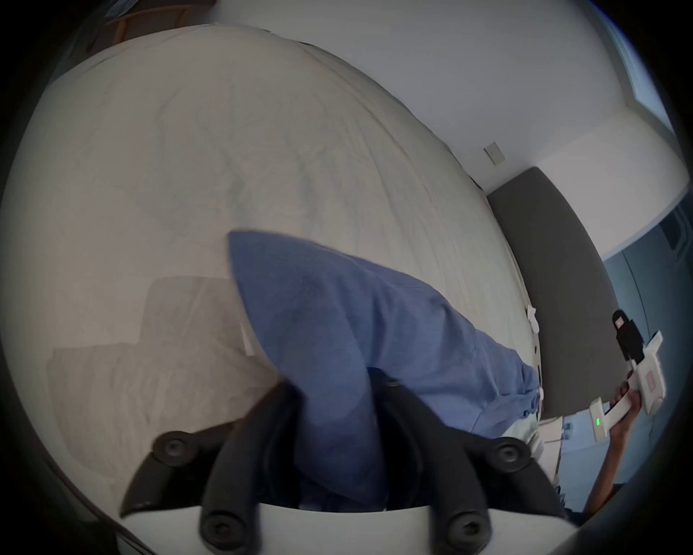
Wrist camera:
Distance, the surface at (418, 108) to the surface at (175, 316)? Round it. 53 inches
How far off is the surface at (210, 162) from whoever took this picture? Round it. 5 inches
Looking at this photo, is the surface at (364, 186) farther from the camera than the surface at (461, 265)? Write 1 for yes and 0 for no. 0
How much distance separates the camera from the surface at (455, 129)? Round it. 36 inches
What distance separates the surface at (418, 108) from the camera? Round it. 34 inches
